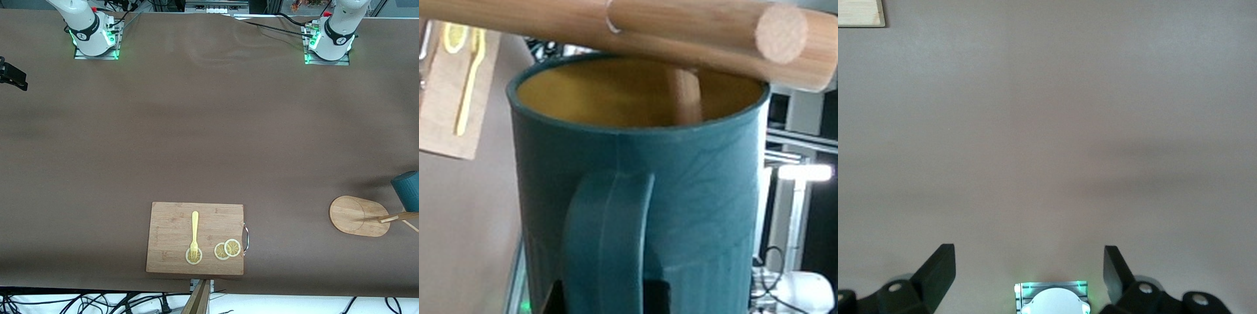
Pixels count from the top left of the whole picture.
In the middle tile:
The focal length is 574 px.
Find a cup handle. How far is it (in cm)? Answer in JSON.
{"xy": [608, 282], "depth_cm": 12.2}
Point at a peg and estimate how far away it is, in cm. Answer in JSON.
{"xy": [685, 96], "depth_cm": 18.2}
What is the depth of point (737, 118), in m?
0.143
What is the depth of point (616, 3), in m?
0.159
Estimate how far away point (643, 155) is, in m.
0.136
